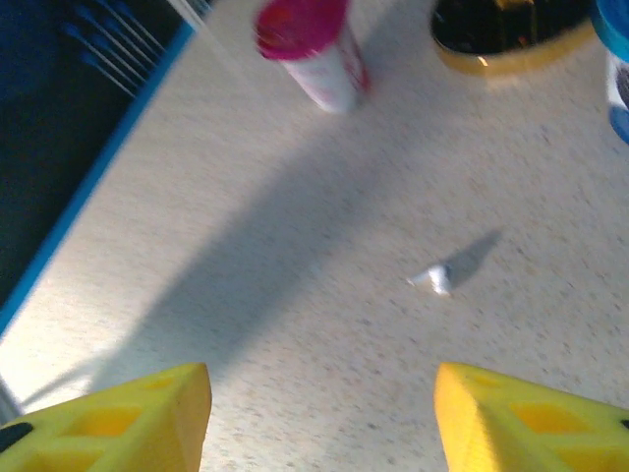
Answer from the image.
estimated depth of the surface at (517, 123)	313 millimetres
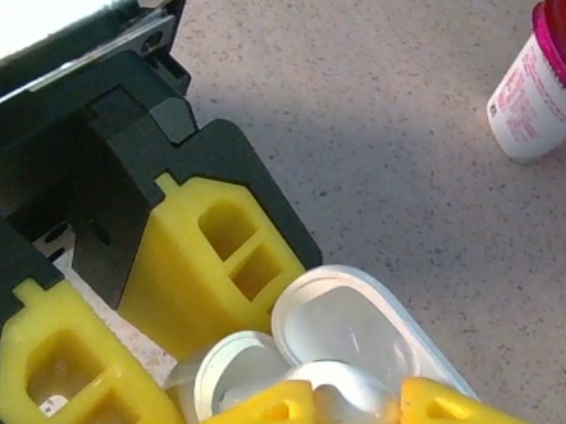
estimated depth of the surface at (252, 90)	411 millimetres
